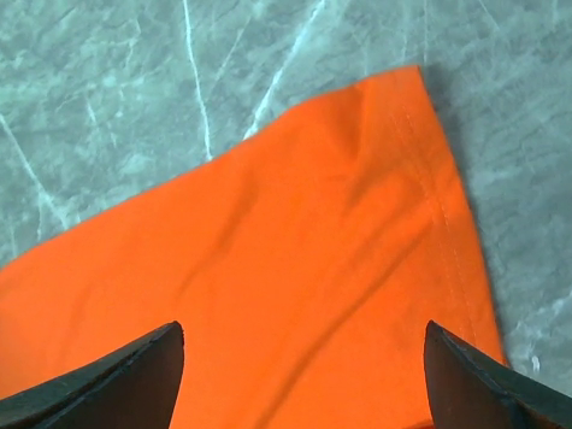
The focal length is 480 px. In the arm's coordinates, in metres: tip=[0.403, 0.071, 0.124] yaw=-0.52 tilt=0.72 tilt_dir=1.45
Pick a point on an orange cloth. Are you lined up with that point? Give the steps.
Orange cloth: at (304, 256)
Spot straight below the gripper: (376, 269)
Offset right in the picture ≈ -0.041 m
Offset up in the picture ≈ 0.004 m
Picture right, in the arm's axes = (cos(yaw), sin(yaw)) = (cos(-0.52), sin(-0.52)) = (0.868, -0.497)
Picture up, in the arm's axes = (-sin(yaw), cos(yaw)) = (0.497, 0.868)
Move = offset right × picture right + offset up × picture up = -0.041 × (0.868, -0.497) + 0.004 × (0.497, 0.868) = (-0.034, 0.024) m
Target = tip + move = (0.403, 0.071) + (-0.034, 0.024) = (0.369, 0.095) m
Distance to move = √((-0.034)² + 0.024²) = 0.042 m
Lined up (within 0.02 m)? 0.042 ≥ 0.02, so no
